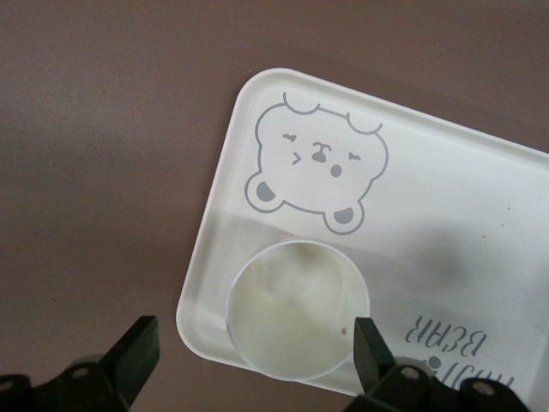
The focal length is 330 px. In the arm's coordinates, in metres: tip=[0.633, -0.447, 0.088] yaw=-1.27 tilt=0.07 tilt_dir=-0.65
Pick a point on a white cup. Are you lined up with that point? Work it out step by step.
White cup: at (298, 295)
Going straight down, the gripper lands at: (257, 285)
Offset right in the image ≈ 0.032 m
Offset up in the image ≈ -0.010 m
Image right, in the arm's axes = (cos(yaw), sin(yaw)) = (cos(-1.27), sin(-1.27)) = (0.296, -0.955)
Image up, in the arm's axes = (-sin(yaw), cos(yaw)) = (0.955, 0.296)
Move = offset right × image right + offset up × image up = 0.032 × (0.296, -0.955) + (-0.010) × (0.955, 0.296) = (0.000, -0.034) m
New position = tip + move = (0.633, -0.447) + (0.000, -0.034) = (0.633, -0.481) m
Distance to move = √(0.000² + (-0.034)²) = 0.034 m
Lined up (within 0.02 m)? 0.034 ≥ 0.02, so no
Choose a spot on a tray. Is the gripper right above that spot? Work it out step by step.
Tray: at (433, 202)
Going straight down, the gripper lands at: (257, 285)
Offset right in the image ≈ 0.139 m
Offset up in the image ≈ 0.062 m
Image right, in the arm's axes = (cos(yaw), sin(yaw)) = (cos(-1.27), sin(-1.27)) = (0.296, -0.955)
Image up, in the arm's axes = (-sin(yaw), cos(yaw)) = (0.955, 0.296)
Move = offset right × image right + offset up × image up = 0.139 × (0.296, -0.955) + 0.062 × (0.955, 0.296) = (0.100, -0.114) m
New position = tip + move = (0.633, -0.447) + (0.100, -0.114) = (0.733, -0.561) m
Distance to move = √(0.100² + (-0.114)²) = 0.152 m
Lined up (within 0.02 m)? 0.152 ≥ 0.02, so no
